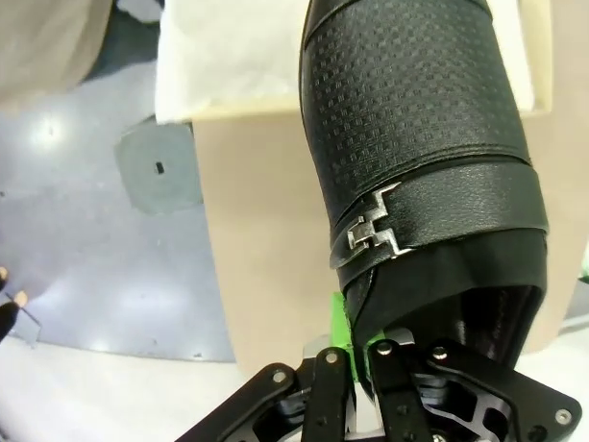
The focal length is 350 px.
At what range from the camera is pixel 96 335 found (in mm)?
1773

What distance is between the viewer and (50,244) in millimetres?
1552

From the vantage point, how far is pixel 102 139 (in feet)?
4.333

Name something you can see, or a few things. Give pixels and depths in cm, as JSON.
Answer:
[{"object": "metal buckle", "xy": [371, 231], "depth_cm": 11.3}]

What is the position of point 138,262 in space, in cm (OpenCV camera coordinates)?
(-74.5, 19.8, 155.0)

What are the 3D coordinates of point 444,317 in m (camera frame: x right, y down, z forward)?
(0.065, 0.042, 0.138)

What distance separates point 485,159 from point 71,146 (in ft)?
5.468

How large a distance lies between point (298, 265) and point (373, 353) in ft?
1.165

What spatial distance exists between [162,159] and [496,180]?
0.943 m

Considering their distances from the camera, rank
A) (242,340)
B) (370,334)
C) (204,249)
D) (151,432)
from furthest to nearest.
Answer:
(151,432)
(204,249)
(242,340)
(370,334)

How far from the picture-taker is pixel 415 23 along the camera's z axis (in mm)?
108

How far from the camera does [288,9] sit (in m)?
0.336

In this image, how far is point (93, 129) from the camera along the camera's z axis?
130.2cm

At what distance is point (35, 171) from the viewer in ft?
4.559

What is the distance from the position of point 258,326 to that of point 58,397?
270.6 centimetres

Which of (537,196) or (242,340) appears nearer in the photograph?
(537,196)

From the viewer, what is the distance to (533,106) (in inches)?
13.58

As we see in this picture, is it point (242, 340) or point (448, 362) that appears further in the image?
point (242, 340)
